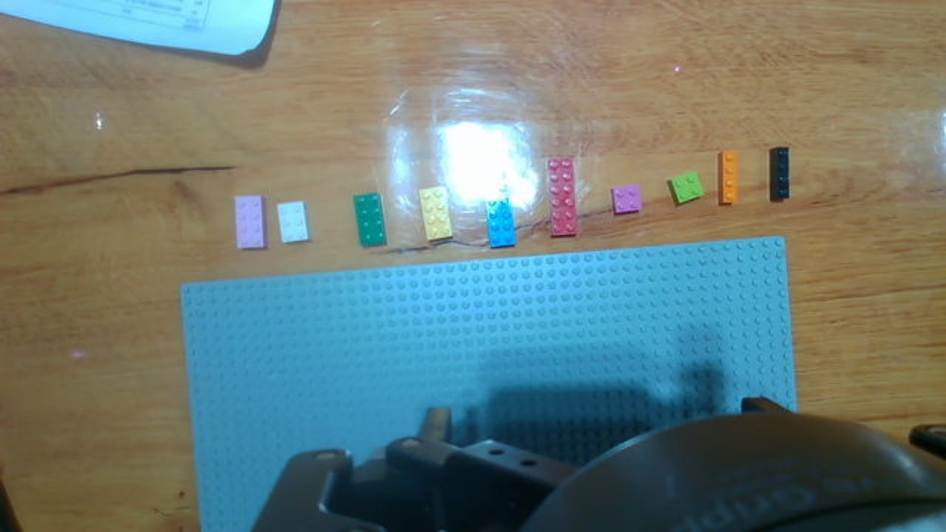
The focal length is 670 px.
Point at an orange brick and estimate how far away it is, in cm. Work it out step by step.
Location: (727, 157)
Edge pixels: (727, 151), (727, 203)
Size in the image = 203 - 151 = 52 px
Real size ≈ 3.2 cm
Depth = focal length * real size / size in the image = 670 * 3.2 / 52 = 41.2 cm
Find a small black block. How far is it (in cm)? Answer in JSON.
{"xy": [779, 152], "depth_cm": 41.5}
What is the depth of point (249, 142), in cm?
42.5
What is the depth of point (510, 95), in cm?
42.5
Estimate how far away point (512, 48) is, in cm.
42.5
